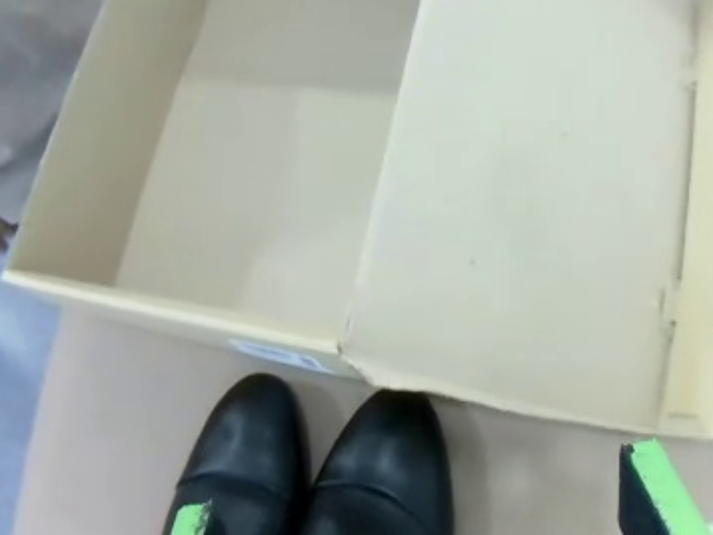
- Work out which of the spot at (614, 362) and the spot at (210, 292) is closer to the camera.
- the spot at (614, 362)
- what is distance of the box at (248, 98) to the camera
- ~53.1 cm
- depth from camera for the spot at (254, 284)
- ~49.1 cm
